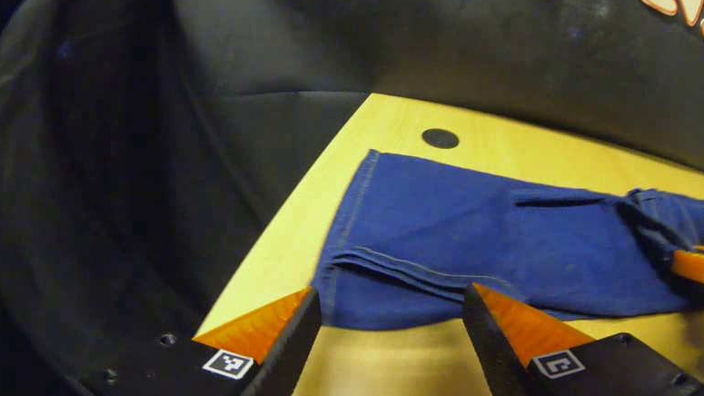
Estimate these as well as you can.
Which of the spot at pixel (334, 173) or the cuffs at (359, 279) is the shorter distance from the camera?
the cuffs at (359, 279)

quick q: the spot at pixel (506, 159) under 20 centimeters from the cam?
no

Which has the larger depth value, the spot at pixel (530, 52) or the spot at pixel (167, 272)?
the spot at pixel (167, 272)

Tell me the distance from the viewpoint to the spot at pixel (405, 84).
about 46.0 centimeters

